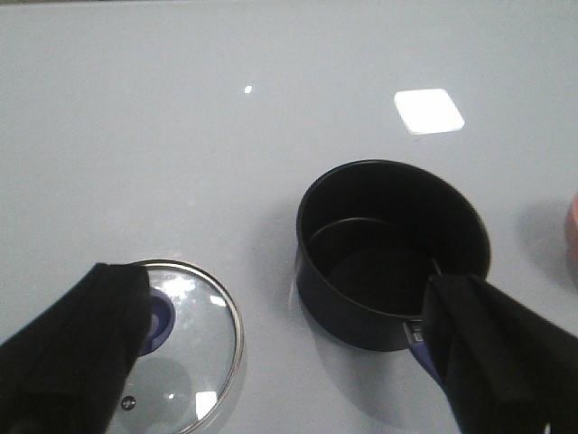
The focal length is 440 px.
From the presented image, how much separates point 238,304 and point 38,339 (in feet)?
1.159

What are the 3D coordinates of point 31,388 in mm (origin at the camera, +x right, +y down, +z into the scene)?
(-40, 29, 69)

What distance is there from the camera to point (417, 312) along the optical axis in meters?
0.428

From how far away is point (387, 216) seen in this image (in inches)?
18.85

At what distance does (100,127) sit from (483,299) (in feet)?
1.845

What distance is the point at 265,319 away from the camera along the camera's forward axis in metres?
0.416

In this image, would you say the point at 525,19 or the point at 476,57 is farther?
the point at 525,19

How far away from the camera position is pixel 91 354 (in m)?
0.076

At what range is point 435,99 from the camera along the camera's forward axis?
656mm

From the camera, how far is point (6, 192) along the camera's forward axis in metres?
0.490

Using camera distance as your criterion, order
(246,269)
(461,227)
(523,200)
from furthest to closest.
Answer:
(523,200)
(246,269)
(461,227)

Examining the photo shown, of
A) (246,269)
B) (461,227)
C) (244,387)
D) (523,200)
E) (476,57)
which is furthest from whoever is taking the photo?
(476,57)

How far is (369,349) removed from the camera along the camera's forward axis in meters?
0.392

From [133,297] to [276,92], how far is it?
1.876ft

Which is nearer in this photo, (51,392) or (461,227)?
(51,392)

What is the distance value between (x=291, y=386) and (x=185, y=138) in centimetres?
32.9

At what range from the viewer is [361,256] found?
46.3 cm

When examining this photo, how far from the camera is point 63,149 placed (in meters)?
0.537

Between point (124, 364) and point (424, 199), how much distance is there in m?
0.386

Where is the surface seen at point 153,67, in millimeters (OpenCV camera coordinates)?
(-201, -191, 656)

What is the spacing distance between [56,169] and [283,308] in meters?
0.312

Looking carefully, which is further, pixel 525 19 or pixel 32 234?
pixel 525 19

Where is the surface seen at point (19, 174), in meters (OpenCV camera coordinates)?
(-0.307, -0.025, 0.507)
